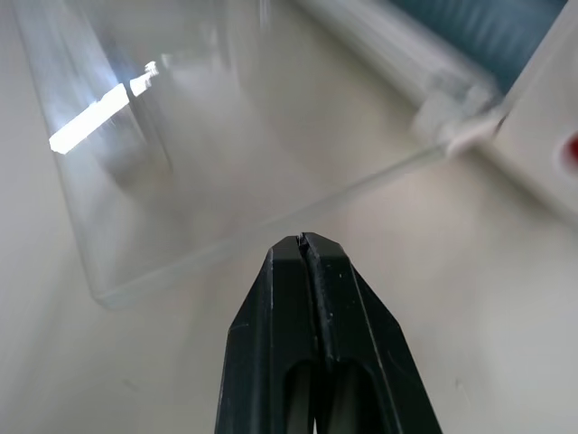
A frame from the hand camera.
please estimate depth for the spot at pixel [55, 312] 5.1 inches
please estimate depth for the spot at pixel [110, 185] 6.4 inches
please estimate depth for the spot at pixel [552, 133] 4.7 inches
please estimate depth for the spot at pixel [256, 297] 2.7 inches
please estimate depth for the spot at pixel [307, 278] 2.8 inches
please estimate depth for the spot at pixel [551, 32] 4.2 inches
